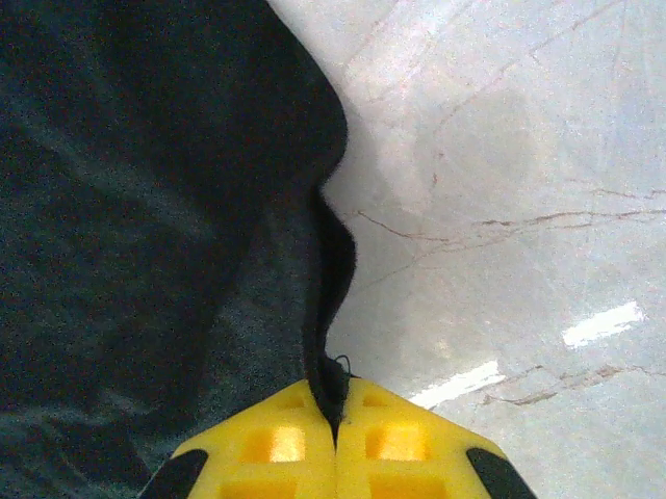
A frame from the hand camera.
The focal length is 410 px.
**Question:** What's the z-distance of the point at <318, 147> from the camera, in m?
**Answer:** 0.121 m

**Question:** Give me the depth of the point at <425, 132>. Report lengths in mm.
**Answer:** 113 mm

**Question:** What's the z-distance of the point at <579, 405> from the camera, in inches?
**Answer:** 4.7 in

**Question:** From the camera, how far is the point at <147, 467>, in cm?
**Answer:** 17.1 cm

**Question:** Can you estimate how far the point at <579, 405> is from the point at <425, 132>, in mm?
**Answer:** 91 mm

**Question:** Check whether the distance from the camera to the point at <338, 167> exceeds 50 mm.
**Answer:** yes

